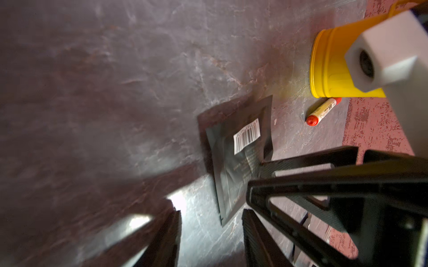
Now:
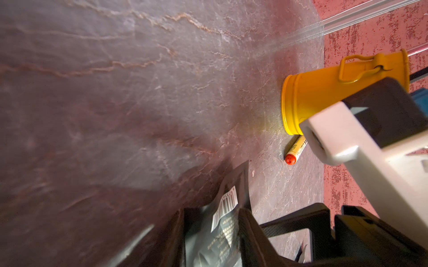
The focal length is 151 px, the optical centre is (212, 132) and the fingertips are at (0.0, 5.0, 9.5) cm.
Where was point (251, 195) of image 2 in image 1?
[272, 138]
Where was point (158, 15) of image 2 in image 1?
out of view
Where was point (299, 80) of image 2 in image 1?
[335, 32]
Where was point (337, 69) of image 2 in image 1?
[384, 16]
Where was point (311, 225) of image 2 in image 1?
[334, 161]
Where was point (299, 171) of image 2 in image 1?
[317, 139]
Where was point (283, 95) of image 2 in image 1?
[315, 49]
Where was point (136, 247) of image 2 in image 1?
[174, 144]
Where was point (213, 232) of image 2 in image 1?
[237, 154]
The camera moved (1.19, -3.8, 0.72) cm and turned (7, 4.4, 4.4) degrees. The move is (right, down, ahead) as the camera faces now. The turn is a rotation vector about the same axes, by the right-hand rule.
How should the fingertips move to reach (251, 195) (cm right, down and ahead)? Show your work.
In image 1: (272, 138)
Lens distortion: small, but non-square pixels can throw off triangulation
Depth: about 16.3 cm
Right of the camera: about 4.2 cm
Down from the camera: about 6.4 cm
From the fingertips = (right, down, depth) - fingertips = (4.2, 6.4, 16.3) - (0.0, 5.0, 9.5) = (4.2, 1.4, 6.8) cm
If I closed now, would that point be between the fingertips? no
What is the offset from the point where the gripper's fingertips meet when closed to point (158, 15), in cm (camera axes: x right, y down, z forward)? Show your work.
In image 1: out of view, so can't triangulate
Depth: about 8.6 cm
Right of the camera: about -3.1 cm
Down from the camera: about -6.3 cm
From the fingertips = (right, down, depth) - fingertips = (-3.1, -6.3, 8.6) - (0.0, 5.0, 9.5) = (-3.1, -11.3, -0.9) cm
If I closed now, would that point be between the fingertips? no
